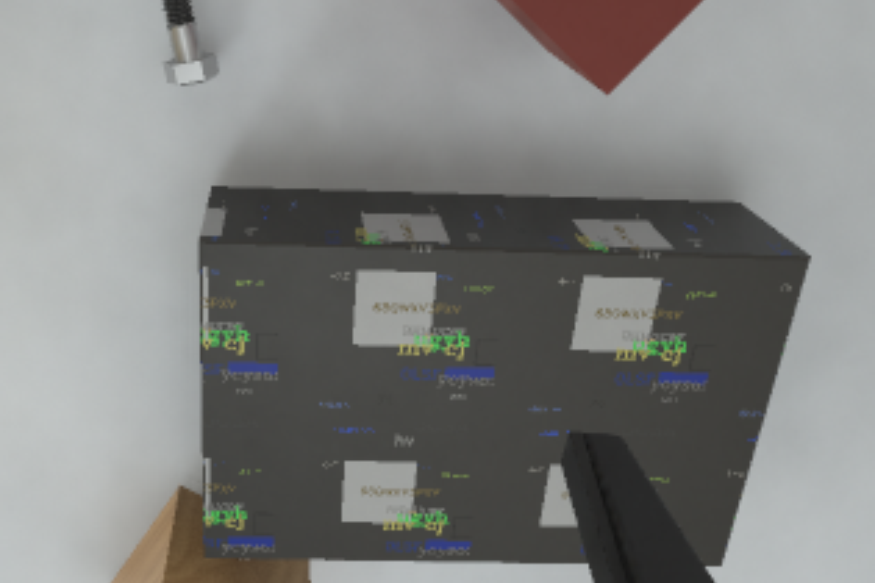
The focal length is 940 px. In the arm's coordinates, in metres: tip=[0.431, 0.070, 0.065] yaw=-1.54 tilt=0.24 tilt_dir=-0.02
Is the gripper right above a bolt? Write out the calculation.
Bolt: at (184, 34)
Spot straight below the gripper: (263, 163)
Error right in the image ~ -0.020 m
Error up in the image ~ 0.038 m
Image right, in the arm's axes = (cos(yaw), sin(yaw)) = (cos(-1.54), sin(-1.54)) = (0.031, -1.000)
Image up, in the arm's axes = (-sin(yaw), cos(yaw)) = (1.000, 0.031)
Move = error right * image right + error up * image up = -0.020 * (0.031, -1.000) + 0.038 * (1.000, 0.031) = (0.037, 0.021) m
New position = tip + move = (0.431, 0.070) + (0.037, 0.021) = (0.468, 0.091) m
Length of the move = sqrt(0.037**2 + 0.021**2) = 0.043 m
Lined up (within 0.02 m)? 0.043 >= 0.02, so no
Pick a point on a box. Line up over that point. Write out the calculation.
Box: at (476, 367)
Spot straight below the gripper: (263, 163)
Error right in the image ~ 0.057 m
Error up in the image ~ -0.043 m
Image right, in the arm's axes = (cos(yaw), sin(yaw)) = (cos(-1.54), sin(-1.54)) = (0.031, -1.000)
Image up, in the arm's axes = (-sin(yaw), cos(yaw)) = (1.000, 0.031)
Move = error right * image right + error up * image up = 0.057 * (0.031, -1.000) + (-0.043) * (1.000, 0.031) = (-0.041, -0.058) m
New position = tip + move = (0.431, 0.070) + (-0.041, -0.058) = (0.390, 0.012) m
Length of the move = sqrt((-0.041)**2 + (-0.058)**2) = 0.071 m
Lined up before moving (within 0.02 m)? 0.071 >= 0.02, so no
